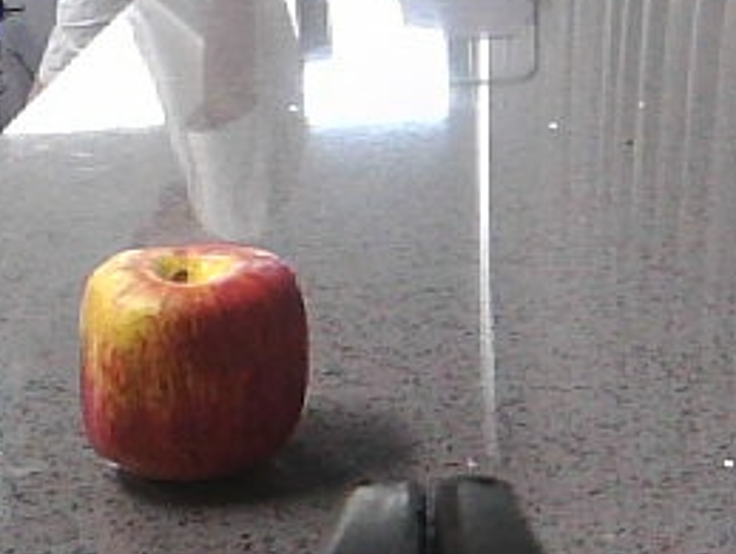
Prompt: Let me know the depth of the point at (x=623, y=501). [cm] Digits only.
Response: 41.3

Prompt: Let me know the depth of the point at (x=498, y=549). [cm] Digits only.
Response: 10.6

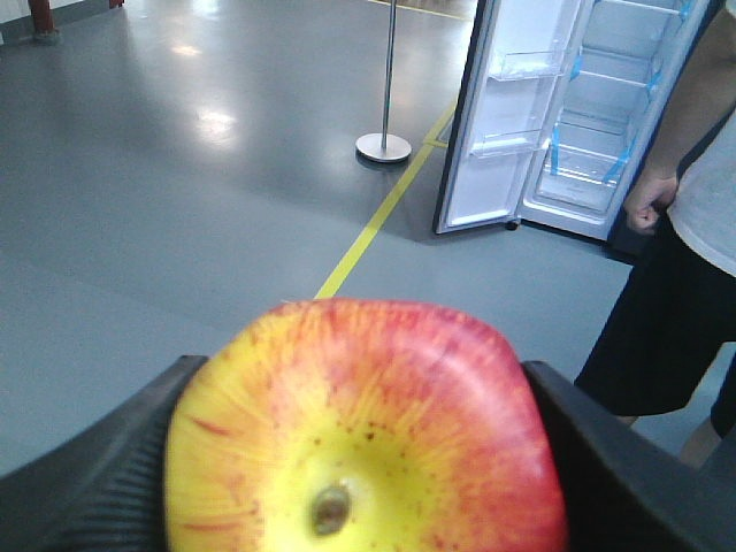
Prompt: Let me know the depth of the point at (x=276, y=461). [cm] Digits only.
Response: 8.7

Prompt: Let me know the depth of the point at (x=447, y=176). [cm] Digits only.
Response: 203.6

